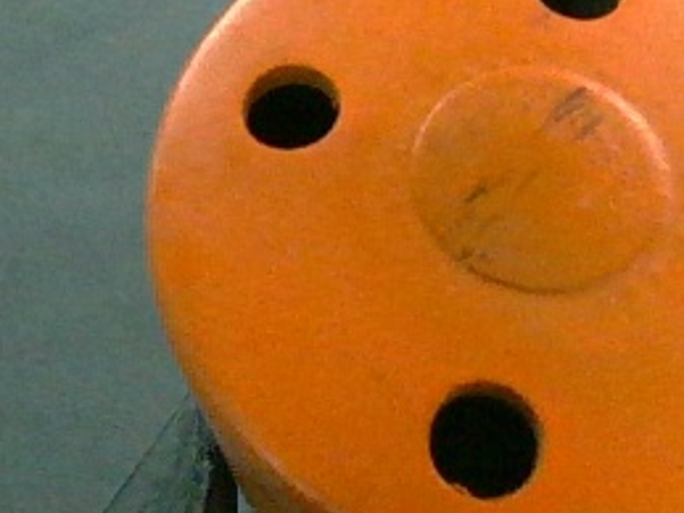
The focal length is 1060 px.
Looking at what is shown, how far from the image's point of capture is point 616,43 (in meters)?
0.07

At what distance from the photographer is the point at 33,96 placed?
0.64 m

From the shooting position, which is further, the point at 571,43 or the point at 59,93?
the point at 59,93

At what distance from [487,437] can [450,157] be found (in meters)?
0.02

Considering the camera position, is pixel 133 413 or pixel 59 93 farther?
pixel 59 93

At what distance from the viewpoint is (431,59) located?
66mm

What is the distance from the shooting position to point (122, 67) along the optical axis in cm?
67.5

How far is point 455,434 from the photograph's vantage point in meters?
0.07

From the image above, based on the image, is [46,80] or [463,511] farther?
[46,80]

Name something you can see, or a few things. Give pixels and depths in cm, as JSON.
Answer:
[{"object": "round orange cap", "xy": [547, 278], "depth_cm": 6.3}]

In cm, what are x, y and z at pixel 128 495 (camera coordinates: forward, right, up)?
(8.4, -1.7, -1.8)

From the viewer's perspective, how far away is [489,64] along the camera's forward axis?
0.07m

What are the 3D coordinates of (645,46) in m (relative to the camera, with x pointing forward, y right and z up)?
(0.066, 0.019, 0.013)

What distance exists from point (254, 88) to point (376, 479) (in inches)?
0.99

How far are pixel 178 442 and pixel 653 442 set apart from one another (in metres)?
0.04

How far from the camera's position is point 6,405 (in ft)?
1.39

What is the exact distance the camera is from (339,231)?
0.06 meters

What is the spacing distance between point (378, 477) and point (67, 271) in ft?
1.49
